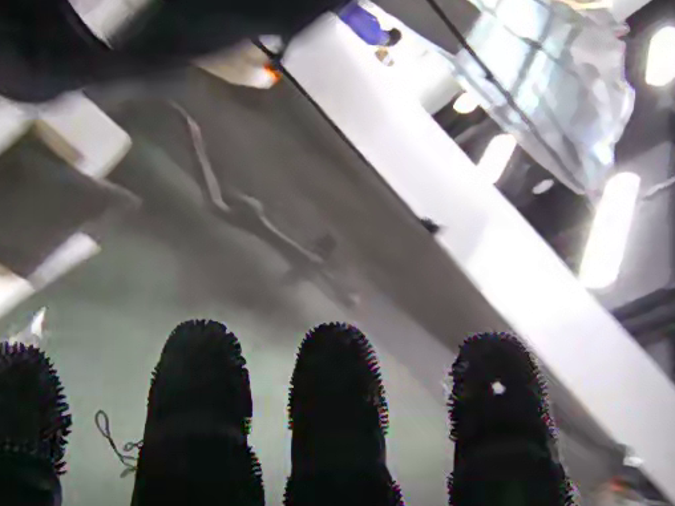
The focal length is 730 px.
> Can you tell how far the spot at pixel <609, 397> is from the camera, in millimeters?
The camera is 2256mm from the spot at pixel <609, 397>.
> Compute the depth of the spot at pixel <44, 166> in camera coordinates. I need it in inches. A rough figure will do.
The depth is 35in.
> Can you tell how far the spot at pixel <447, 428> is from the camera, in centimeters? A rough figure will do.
I'd estimate 107cm.
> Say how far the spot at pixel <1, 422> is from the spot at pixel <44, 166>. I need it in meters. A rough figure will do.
I get 0.85m.
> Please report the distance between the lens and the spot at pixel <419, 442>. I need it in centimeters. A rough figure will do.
Roughly 102cm.
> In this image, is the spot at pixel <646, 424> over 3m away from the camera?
No
